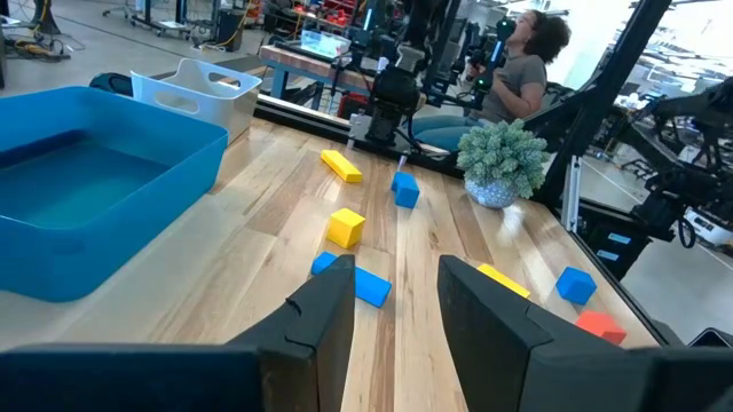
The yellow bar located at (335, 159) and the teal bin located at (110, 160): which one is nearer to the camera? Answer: the teal bin
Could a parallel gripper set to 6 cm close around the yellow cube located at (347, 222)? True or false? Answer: true
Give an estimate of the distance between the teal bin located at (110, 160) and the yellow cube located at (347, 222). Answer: 28.6 cm
